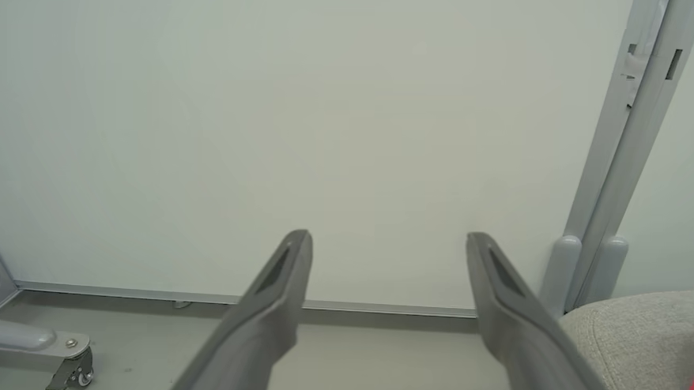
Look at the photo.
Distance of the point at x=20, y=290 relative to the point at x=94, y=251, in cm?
19.3
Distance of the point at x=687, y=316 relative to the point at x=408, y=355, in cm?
41.3
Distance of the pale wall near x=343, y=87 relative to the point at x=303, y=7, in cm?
9.2
